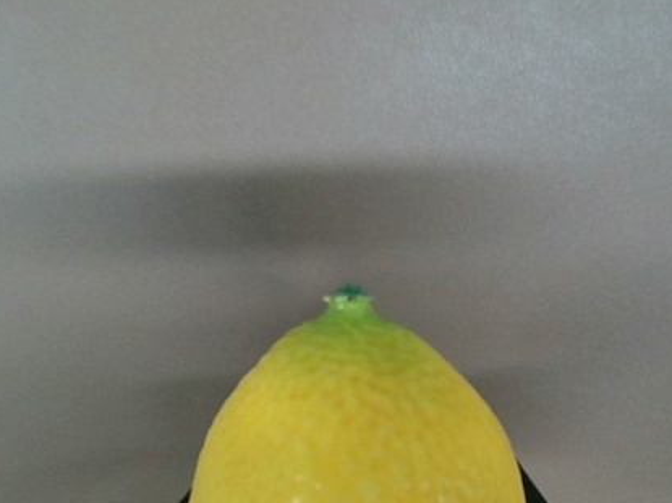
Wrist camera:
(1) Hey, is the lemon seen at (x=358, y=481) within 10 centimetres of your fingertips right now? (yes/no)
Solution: Yes
